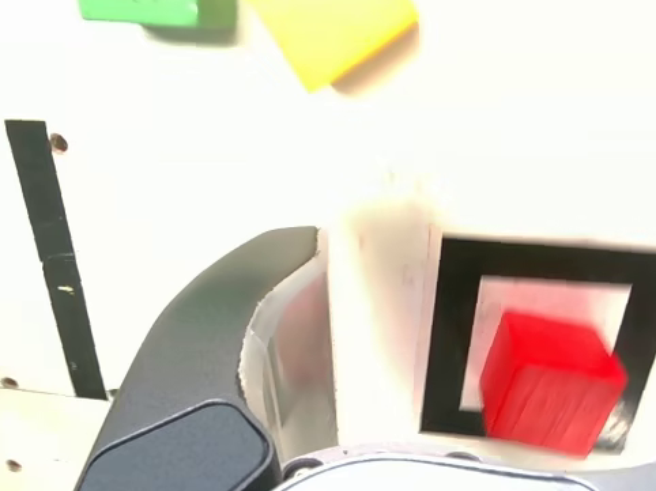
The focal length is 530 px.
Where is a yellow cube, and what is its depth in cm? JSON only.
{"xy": [331, 8], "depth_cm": 15.5}
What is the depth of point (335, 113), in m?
0.208
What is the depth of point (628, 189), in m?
0.204
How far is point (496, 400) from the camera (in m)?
0.218
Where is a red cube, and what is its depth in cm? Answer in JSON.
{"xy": [551, 380], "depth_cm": 20.2}
